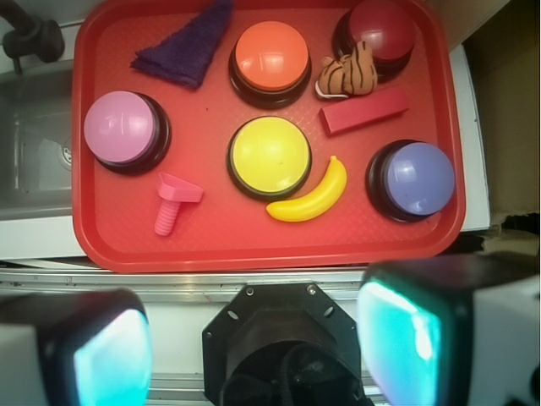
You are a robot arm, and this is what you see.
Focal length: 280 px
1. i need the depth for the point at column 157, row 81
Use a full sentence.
The camera sees the point at column 157, row 81 at a depth of 28.6 centimeters.
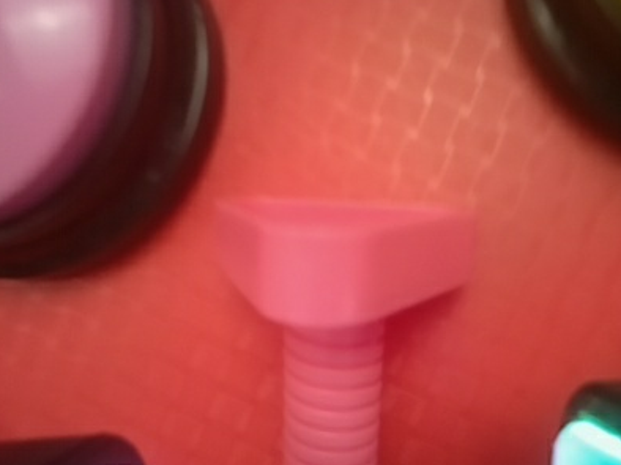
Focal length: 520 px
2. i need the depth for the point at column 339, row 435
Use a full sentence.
The camera sees the point at column 339, row 435 at a depth of 8.5 centimeters.
